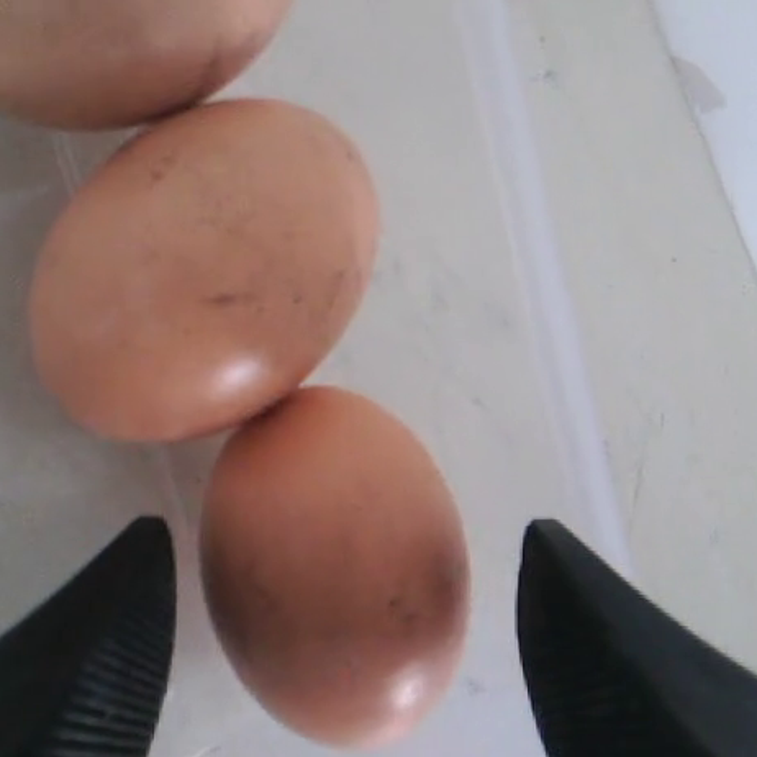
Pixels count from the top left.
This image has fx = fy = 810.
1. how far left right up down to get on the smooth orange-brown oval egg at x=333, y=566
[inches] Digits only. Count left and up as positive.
(+0.1, +0.3)
